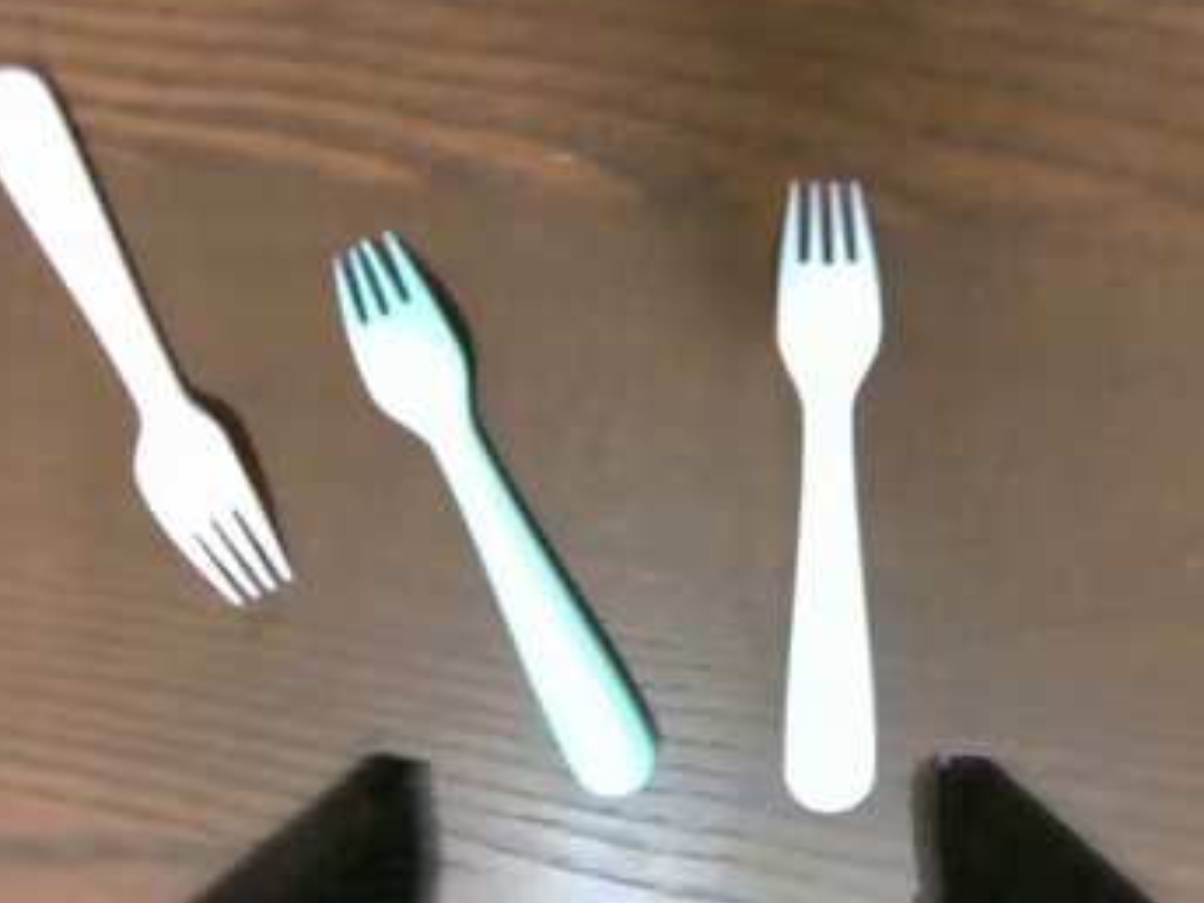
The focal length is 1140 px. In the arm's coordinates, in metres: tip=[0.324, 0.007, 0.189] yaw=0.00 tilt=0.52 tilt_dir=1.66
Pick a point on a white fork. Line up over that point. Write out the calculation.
White fork: at (831, 271)
Going straight down, the gripper lands at: (698, 592)
Gap right in the image ≈ 0.033 m
Gap up in the image ≈ 0.082 m
Image right, in the arm's axes = (cos(yaw), sin(yaw)) = (cos(0.00), sin(0.00)) = (1.000, 0.000)
Image up, in the arm's axes = (-sin(yaw), cos(yaw)) = (0.000, 1.000)
Move = gap right × image right + gap up × image up = 0.033 × (1.000, 0.000) + 0.082 × (0.000, 1.000) = (0.033, 0.082) m
Goal = tip + move = (0.324, 0.007) + (0.033, 0.082) = (0.357, 0.089) m
Length of the move = √(0.033² + 0.082²) = 0.088 m
Lined up before the move (within 0.02 m)? 0.088 ≥ 0.02, so no
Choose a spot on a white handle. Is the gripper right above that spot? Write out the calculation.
White handle: at (19, 120)
Going straight down, the gripper lands at: (698, 592)
Gap right in the image ≈ -0.187 m
Gap up in the image ≈ 0.124 m
Image right, in the arm's axes = (cos(yaw), sin(yaw)) = (cos(0.00), sin(0.00)) = (1.000, 0.000)
Image up, in the arm's axes = (-sin(yaw), cos(yaw)) = (0.000, 1.000)
Move = gap right × image right + gap up × image up = -0.187 × (1.000, 0.000) + 0.124 × (0.000, 1.000) = (-0.187, 0.124) m
Goal = tip + move = (0.324, 0.007) + (-0.187, 0.124) = (0.137, 0.131) m
Length of the move = √((-0.187)² + 0.124²) = 0.224 m
Lined up (within 0.02 m)? 0.224 ≥ 0.02, so no
